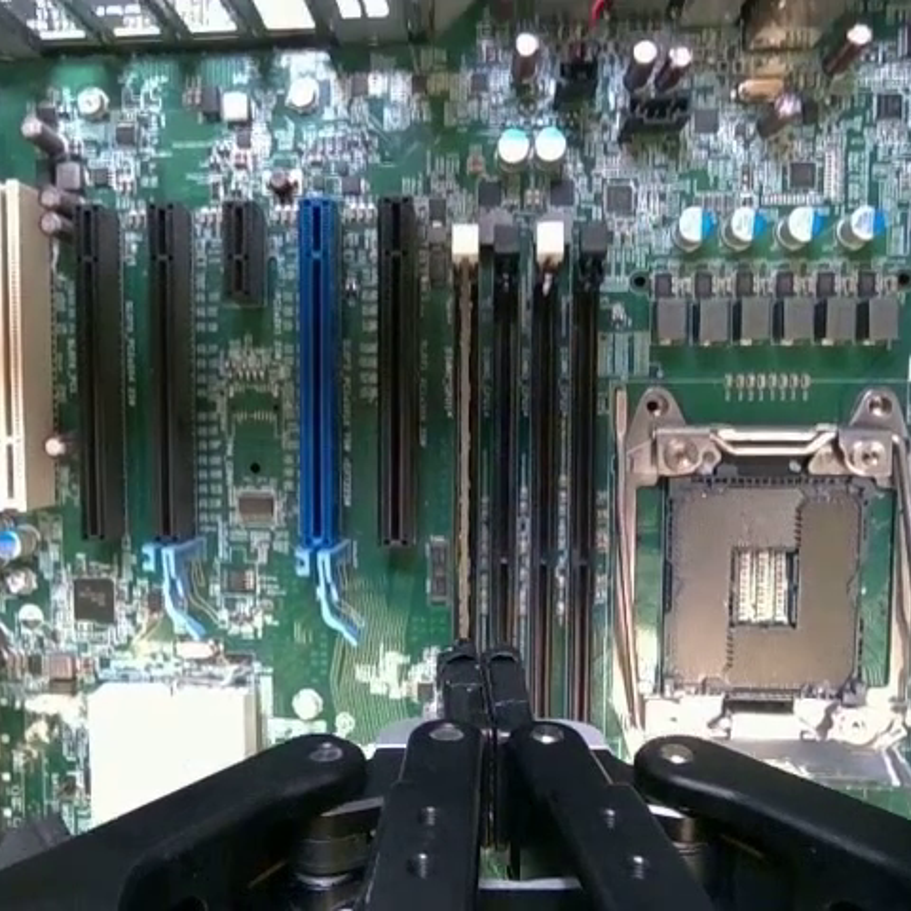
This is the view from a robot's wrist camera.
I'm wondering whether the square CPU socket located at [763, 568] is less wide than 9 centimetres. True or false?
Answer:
true
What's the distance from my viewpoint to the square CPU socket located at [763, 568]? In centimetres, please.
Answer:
19 centimetres
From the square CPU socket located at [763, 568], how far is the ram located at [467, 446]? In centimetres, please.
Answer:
8 centimetres
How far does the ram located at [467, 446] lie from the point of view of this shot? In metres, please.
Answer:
0.18 metres
